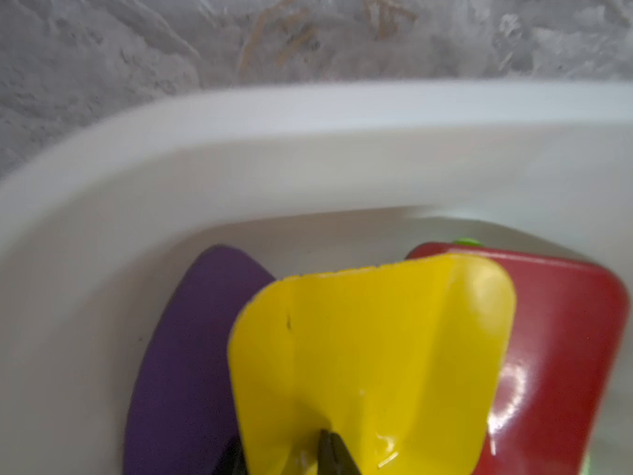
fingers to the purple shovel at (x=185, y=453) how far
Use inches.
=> 1.1 in
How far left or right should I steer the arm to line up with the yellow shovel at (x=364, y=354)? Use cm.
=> Right by 2.1 cm
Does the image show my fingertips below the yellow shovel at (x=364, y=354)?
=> Yes
